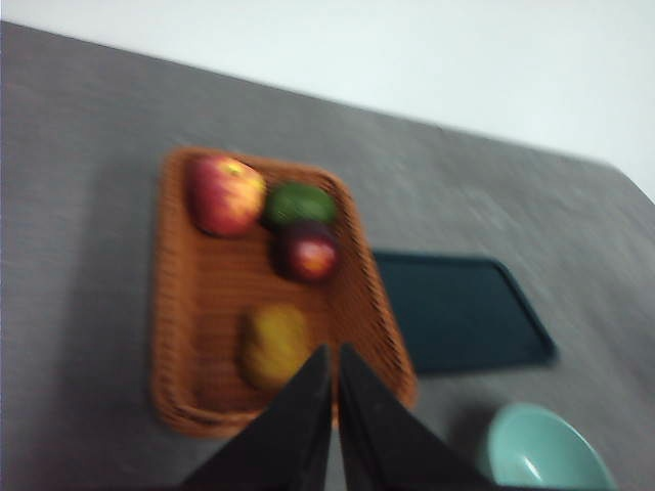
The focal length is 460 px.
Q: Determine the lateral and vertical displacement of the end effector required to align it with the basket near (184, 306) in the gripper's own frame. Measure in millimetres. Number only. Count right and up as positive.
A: -122, -105
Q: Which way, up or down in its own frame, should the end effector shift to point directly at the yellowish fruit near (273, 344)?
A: down
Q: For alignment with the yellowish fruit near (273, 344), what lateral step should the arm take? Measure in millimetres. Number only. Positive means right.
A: -48
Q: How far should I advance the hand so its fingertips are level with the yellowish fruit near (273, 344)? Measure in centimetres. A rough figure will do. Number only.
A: 20
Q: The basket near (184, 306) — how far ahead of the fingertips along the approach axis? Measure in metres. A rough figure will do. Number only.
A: 0.23
